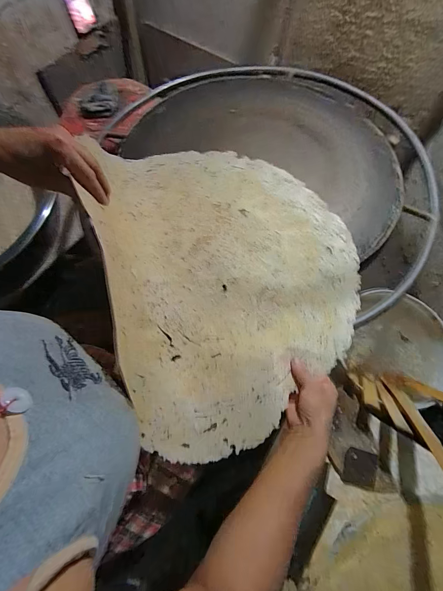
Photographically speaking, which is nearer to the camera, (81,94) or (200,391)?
(200,391)

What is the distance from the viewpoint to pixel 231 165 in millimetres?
648

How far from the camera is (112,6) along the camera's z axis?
110.9cm

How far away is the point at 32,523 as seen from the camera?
19.2 centimetres

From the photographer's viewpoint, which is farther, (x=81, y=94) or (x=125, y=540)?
(x=81, y=94)

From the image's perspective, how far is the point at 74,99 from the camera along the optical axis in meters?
0.953

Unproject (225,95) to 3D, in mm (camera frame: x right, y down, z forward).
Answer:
(11, -521, 753)

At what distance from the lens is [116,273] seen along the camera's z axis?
0.380m

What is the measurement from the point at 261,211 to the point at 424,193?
2.039 ft

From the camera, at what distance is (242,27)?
3.256 feet

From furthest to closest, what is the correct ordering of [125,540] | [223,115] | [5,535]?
[223,115] → [125,540] → [5,535]

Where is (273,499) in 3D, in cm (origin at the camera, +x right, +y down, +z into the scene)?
(6.1, 23.9, 33.8)

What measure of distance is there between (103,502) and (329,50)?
3.815 ft

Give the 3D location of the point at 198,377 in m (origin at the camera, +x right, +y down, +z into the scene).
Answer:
(-0.035, 0.126, 0.445)

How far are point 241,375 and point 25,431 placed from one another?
280mm

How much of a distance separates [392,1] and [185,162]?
650 millimetres

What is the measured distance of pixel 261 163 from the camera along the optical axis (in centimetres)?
64.6

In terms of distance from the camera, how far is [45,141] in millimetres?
304

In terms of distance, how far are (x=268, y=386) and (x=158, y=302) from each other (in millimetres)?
227

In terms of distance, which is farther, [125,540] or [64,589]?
[125,540]

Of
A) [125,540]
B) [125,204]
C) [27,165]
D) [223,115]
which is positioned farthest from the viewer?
[223,115]

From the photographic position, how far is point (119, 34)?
1175 mm

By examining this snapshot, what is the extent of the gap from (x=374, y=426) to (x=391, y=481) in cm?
10.2
